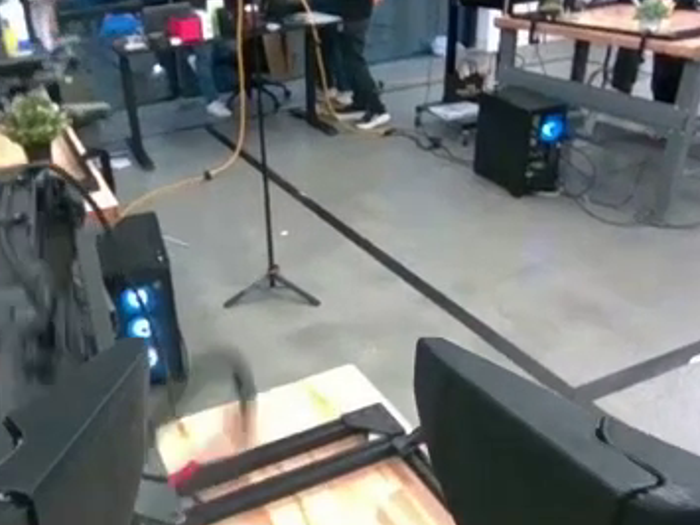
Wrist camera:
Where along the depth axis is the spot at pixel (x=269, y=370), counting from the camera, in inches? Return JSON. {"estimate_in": 92.9}
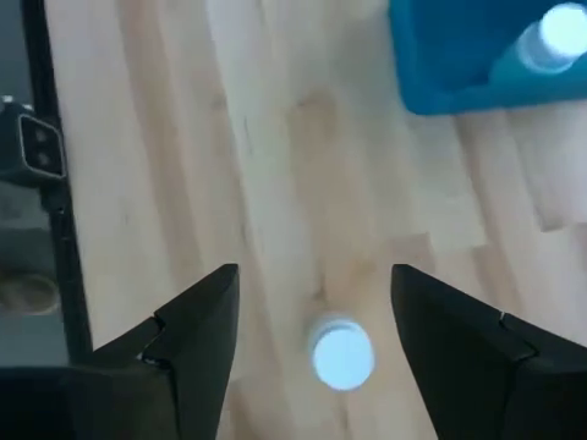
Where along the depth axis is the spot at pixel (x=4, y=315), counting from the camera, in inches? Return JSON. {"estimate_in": 12.2}
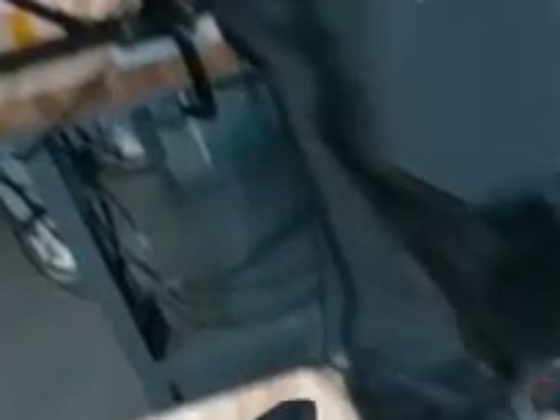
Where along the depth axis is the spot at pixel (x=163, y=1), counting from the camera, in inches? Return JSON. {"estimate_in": 60.4}
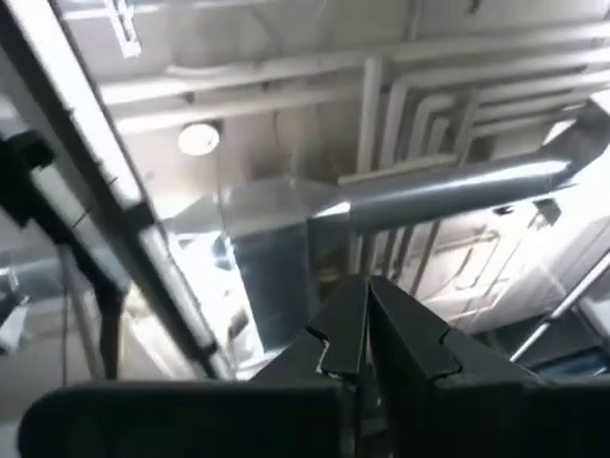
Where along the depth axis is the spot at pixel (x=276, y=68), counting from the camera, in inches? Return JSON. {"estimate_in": 63.3}
